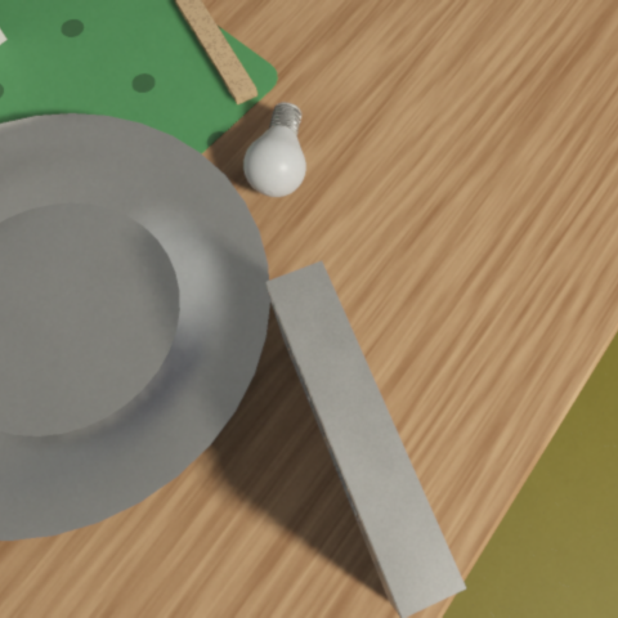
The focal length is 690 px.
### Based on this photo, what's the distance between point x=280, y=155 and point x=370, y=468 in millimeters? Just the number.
154

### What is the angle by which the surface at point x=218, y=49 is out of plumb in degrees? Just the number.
90

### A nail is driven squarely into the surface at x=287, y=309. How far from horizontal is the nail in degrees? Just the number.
90

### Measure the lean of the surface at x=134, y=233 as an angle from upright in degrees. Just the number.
90

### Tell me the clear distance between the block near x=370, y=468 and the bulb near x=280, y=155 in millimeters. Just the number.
63

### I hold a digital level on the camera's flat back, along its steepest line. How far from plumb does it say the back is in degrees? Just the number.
70

